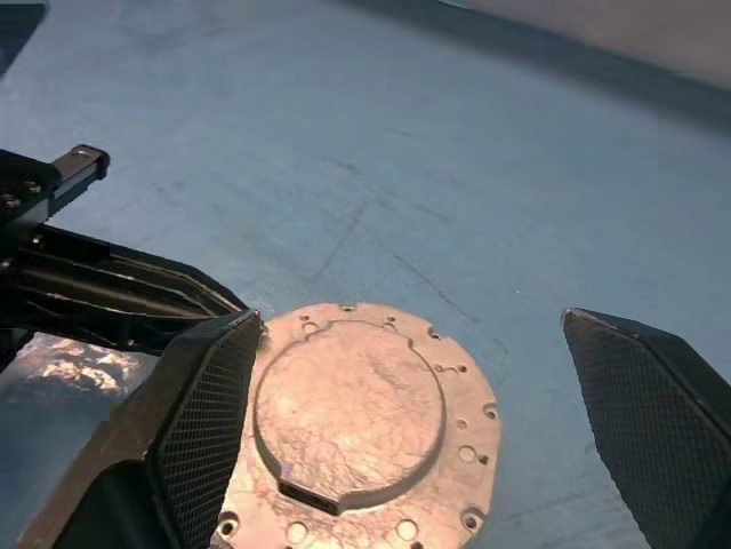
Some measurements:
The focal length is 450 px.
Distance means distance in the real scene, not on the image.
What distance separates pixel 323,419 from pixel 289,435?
1.1 centimetres
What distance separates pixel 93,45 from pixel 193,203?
28.7 centimetres
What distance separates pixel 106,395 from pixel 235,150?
19.1 centimetres
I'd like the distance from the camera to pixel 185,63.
41.1 centimetres
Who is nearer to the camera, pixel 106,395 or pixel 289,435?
pixel 289,435
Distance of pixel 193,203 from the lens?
26.8 centimetres
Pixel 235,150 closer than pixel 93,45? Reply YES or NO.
YES
